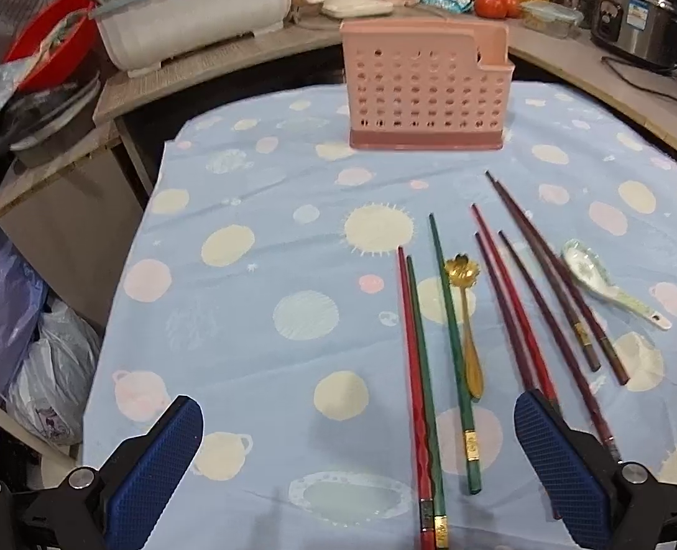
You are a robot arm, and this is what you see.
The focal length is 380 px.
Need depth of the table seen at [243, 352] from the camera. Give it in cm.
Approx. 27.0 cm.
What distance separates the spot at [88, 445] from the camera? Give it in cm.
Approx. 21.4 cm.
Is the distance from the camera to the spot at [126, 80] greater than the distance to the spot at [339, 207]? Return a boolean.
True
